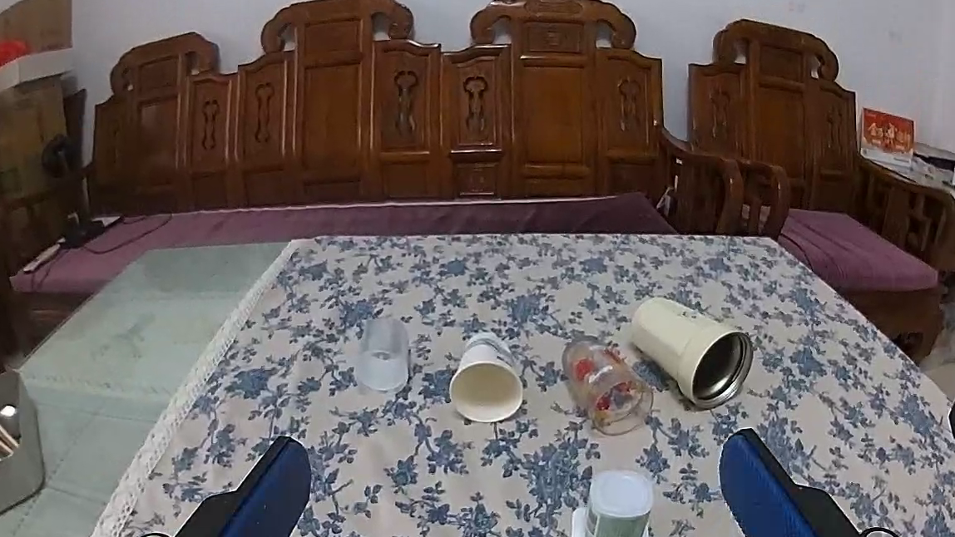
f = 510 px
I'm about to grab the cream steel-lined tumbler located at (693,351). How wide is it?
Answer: 0.081 m
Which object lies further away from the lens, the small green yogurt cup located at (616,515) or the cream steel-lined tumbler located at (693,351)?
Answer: the cream steel-lined tumbler
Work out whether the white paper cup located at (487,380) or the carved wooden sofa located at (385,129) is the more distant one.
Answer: the carved wooden sofa
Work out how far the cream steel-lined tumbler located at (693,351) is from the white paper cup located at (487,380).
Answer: 0.211 m
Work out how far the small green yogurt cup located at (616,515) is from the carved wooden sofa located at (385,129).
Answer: 1.458 m
